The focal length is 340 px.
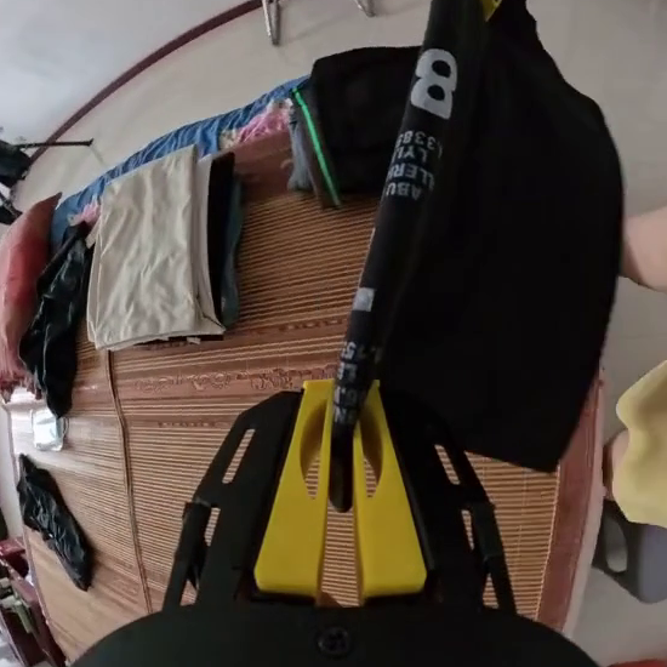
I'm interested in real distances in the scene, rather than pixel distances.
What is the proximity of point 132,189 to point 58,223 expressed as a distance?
1.904 ft

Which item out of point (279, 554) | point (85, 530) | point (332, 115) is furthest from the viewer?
point (85, 530)

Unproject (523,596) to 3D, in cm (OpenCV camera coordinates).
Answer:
(28.8, 37.9, 36.2)

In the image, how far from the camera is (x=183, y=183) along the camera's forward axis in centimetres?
51.3

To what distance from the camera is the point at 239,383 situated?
55.4 centimetres

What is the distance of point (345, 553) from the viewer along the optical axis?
1.521ft

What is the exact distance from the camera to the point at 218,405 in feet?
1.853

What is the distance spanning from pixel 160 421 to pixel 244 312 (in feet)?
0.927

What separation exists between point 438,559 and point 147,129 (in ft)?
7.095

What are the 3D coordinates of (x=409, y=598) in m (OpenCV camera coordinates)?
(0.016, 0.053, 0.055)

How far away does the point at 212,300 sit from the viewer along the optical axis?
542mm

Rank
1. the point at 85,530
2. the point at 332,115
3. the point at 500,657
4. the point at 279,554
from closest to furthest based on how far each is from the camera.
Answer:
the point at 500,657 < the point at 279,554 < the point at 332,115 < the point at 85,530

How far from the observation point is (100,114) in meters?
1.863

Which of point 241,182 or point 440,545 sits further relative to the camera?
point 241,182

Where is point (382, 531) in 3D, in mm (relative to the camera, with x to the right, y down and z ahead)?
(11, 44, 68)

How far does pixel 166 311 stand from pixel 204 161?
27.4cm

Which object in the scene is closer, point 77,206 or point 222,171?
point 222,171

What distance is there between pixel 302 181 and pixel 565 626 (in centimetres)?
81.6

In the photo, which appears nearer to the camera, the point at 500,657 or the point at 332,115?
the point at 500,657

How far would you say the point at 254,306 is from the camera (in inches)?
22.11

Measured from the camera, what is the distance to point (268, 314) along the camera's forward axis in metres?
0.550

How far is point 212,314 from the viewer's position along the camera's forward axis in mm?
510

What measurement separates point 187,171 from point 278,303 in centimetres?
27.6
